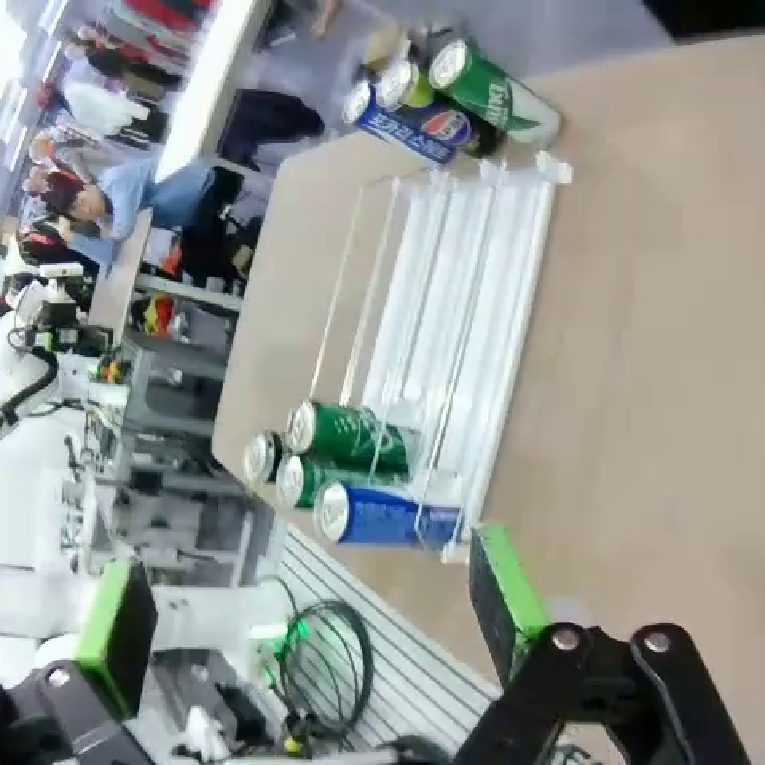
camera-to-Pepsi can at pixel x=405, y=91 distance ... 50.4 cm.
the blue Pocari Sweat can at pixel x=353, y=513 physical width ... 4.8 cm.
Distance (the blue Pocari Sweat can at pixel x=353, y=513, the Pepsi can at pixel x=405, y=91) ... 39.4 cm.
